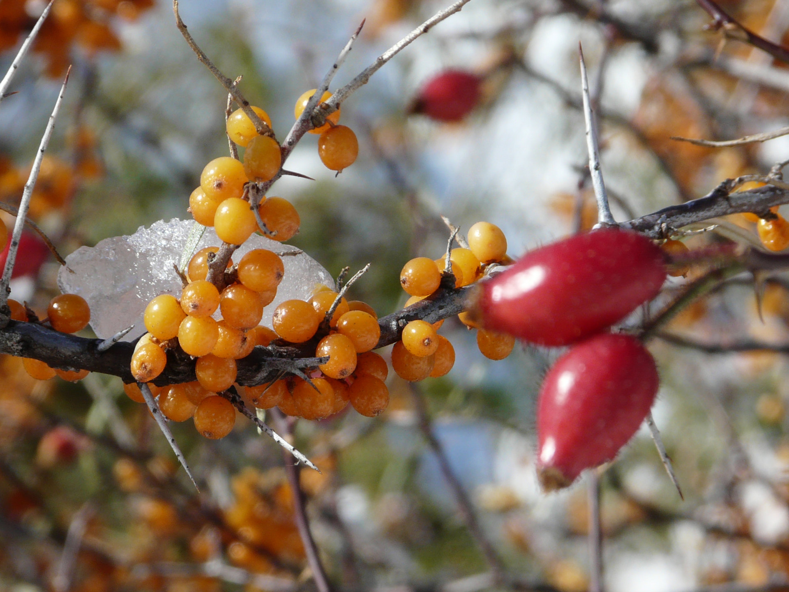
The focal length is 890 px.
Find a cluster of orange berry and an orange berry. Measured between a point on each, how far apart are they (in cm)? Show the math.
Cluster of orange berry: pixel (425, 282), depth ≈ 12.7 cm
Orange berry: pixel (260, 270), depth ≈ 11.8 cm
Offset in the image plane ≈ 2.2 cm
Depth offset = 12.7 − 11.8 = 0.9 cm
Distance = √(offset in the image plane² + depth offset²) = √(2.2² + 0.9²) = 2.4 cm
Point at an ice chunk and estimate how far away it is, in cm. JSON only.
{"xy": [155, 273], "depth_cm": 14.1}
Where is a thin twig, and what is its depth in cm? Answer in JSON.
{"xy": [594, 149], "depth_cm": 13.2}
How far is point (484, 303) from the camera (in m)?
0.113
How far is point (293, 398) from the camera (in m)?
0.129
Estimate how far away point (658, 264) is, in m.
0.109
